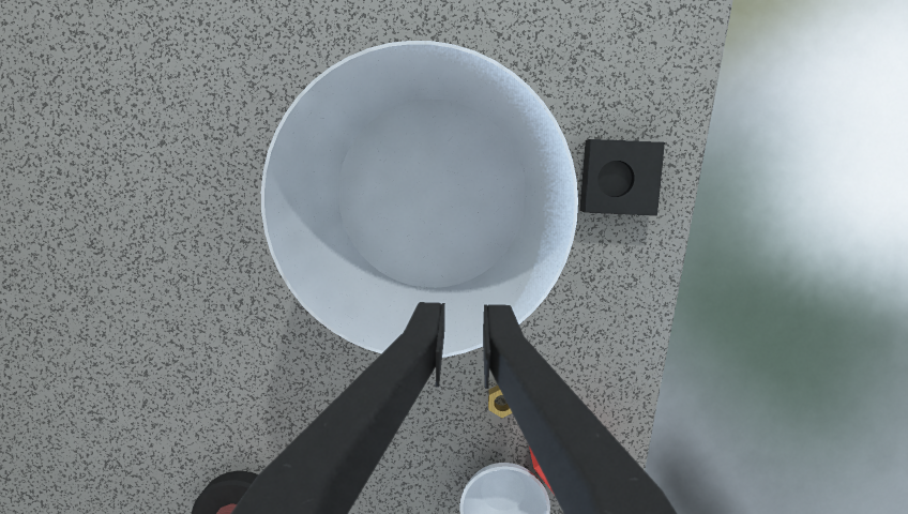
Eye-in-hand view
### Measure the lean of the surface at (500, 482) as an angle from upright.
about 90°

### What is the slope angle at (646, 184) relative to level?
about 0°

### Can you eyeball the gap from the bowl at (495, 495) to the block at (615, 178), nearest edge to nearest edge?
about 0.240 meters

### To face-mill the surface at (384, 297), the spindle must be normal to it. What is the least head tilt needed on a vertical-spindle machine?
about 80°

